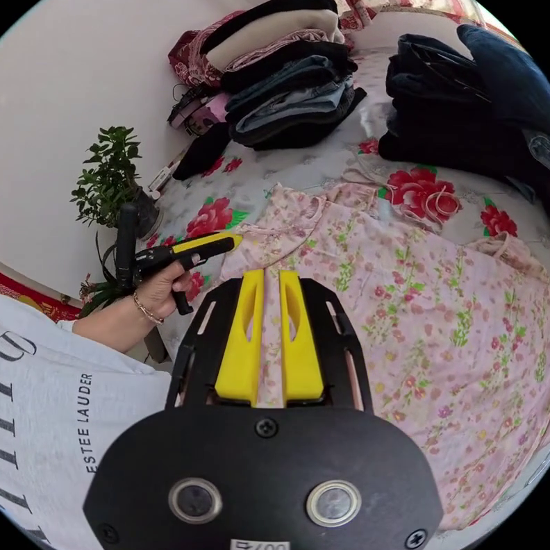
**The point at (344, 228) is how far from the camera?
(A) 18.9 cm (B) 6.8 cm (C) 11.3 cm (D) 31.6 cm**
(D)

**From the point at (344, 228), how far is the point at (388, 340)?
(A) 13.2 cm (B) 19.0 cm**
(B)

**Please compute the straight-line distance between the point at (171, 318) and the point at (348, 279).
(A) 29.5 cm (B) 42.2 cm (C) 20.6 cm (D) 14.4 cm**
(B)

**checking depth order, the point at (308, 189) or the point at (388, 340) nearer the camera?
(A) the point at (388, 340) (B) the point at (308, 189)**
(A)

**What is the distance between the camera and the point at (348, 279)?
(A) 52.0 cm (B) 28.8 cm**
(B)

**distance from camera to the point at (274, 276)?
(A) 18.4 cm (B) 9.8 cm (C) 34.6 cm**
(C)

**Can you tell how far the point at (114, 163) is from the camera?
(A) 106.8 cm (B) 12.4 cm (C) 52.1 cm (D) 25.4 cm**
(C)

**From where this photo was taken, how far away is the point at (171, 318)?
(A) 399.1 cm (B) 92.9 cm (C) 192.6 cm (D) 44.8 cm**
(D)

